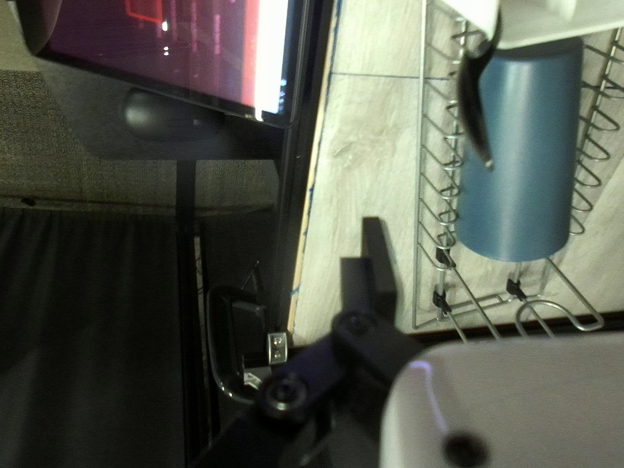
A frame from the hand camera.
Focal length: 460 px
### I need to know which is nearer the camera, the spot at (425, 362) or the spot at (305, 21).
The spot at (425, 362)

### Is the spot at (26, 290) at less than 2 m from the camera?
Yep

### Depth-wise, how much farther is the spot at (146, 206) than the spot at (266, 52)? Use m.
1.097 m

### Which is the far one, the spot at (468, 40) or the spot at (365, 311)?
The spot at (468, 40)

